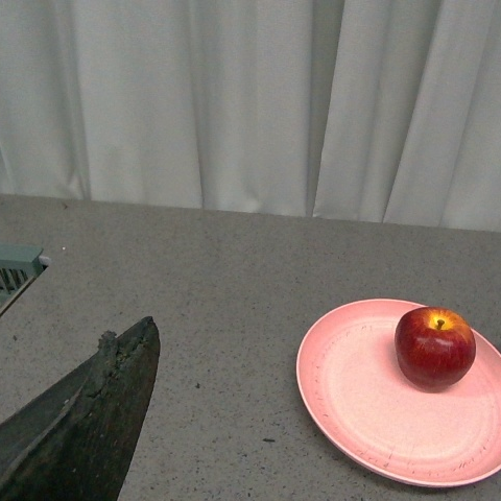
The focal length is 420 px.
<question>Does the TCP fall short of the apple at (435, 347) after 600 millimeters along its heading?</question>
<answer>No.</answer>
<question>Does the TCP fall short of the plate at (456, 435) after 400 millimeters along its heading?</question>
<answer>No.</answer>
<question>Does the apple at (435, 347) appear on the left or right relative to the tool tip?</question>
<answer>Right, judging by the image.</answer>
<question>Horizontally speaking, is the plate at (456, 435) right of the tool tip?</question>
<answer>Yes.</answer>
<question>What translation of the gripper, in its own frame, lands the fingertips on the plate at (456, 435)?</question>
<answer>It's 147 millimeters to the right, 276 millimeters down and 176 millimeters forward in the gripper's frame.</answer>
